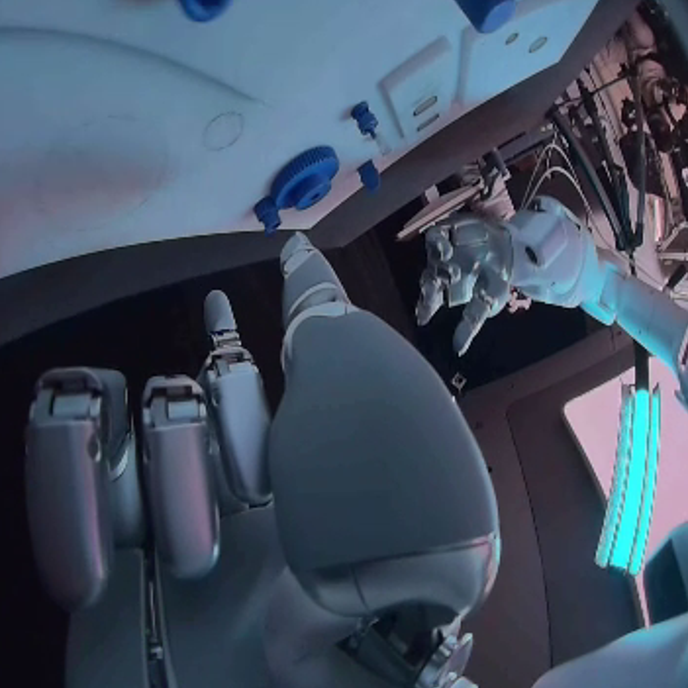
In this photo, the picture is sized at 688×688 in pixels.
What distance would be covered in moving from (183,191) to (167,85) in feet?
0.232

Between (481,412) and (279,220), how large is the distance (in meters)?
2.609

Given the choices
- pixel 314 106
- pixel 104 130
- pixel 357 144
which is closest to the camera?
pixel 104 130

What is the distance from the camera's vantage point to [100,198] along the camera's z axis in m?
0.083

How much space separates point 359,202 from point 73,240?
395 millimetres

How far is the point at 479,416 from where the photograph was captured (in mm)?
2329

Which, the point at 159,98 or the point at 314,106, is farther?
the point at 314,106

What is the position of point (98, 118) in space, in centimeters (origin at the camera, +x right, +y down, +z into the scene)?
(-8.2, -6.7, 5.3)

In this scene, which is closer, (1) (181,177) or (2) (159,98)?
(2) (159,98)

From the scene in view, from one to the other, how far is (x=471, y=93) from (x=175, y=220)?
272mm

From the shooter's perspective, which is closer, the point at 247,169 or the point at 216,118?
the point at 216,118

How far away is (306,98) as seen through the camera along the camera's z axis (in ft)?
0.405

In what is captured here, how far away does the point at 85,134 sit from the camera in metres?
0.053

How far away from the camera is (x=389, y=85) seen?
0.144 m

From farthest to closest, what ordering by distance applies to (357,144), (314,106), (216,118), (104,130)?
(357,144), (314,106), (216,118), (104,130)

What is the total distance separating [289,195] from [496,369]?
2894mm

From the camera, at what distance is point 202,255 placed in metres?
0.241

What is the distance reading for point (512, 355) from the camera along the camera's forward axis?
99.36 inches

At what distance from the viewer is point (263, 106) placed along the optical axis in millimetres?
110

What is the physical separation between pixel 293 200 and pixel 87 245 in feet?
0.497

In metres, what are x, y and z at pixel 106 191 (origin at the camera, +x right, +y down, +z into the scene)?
(-0.108, -0.060, 0.083)

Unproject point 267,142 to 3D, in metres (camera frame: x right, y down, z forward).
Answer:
(-0.043, -0.100, 0.140)

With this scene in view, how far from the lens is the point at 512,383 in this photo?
2.437 m
